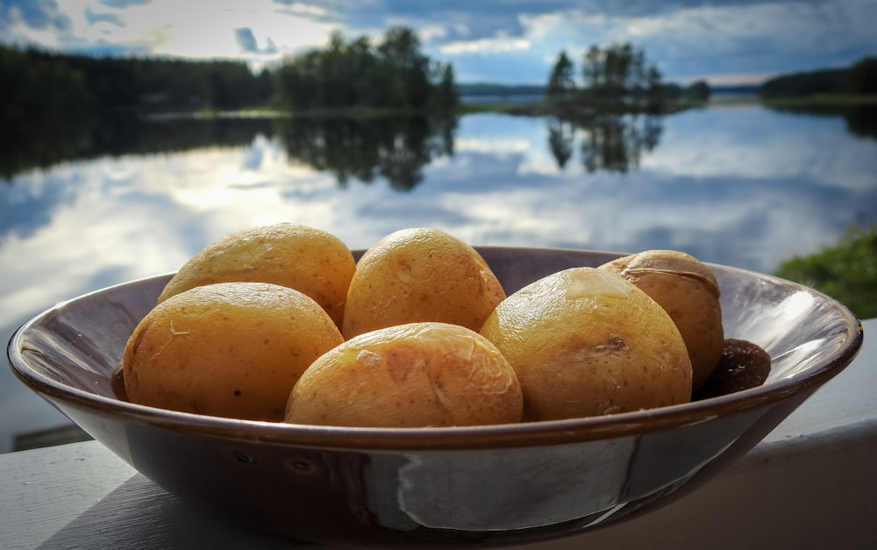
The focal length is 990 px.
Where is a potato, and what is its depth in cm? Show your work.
Pixel: (409, 381)
Edge pixels: (293, 389), (514, 375)
Apparent size = √((514 − 293)² + (389 − 375)²) = 221 px
Real size ≈ 6.4 cm
Depth = focal length × real size ÷ apparent size = 990 × 6.4 ÷ 221 = 28.7 cm
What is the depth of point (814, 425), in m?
0.423
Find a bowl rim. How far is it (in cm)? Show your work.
Pixel: (436, 437)
Edge pixels: (31, 388), (853, 357)
Apparent size = √((853 − 31)² + (388 − 357)²) = 823 px
Real size ≈ 21.1 cm
Depth = focal length × real size ÷ apparent size = 990 × 21.1 ÷ 823 = 25.4 cm
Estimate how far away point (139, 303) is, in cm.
40.7
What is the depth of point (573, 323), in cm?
31.3
